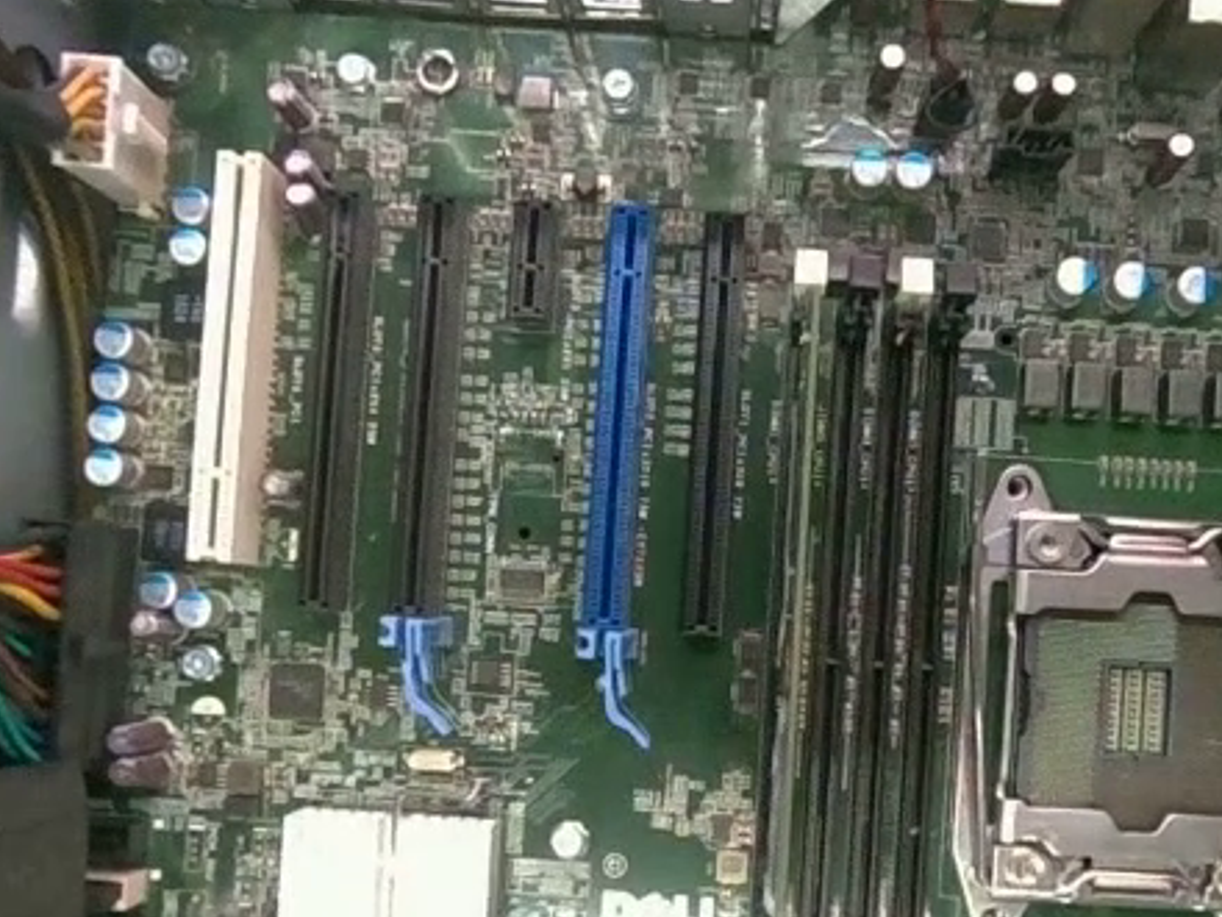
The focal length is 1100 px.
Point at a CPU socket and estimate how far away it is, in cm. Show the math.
Location: (1137, 751)
Edges: (1137, 905), (1155, 519)
Apparent size = √((1155 − 1137)² + (905 − 519)²) = 386 px
True size ≈ 8.3 cm
Distance from the camera = focal length × true size / apparent size = 1100 × 8.3 / 386 = 23.7 cm
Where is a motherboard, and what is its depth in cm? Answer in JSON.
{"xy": [840, 493], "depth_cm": 23.7}
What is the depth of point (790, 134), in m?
0.240
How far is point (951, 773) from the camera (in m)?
0.236
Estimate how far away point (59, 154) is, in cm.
21.5
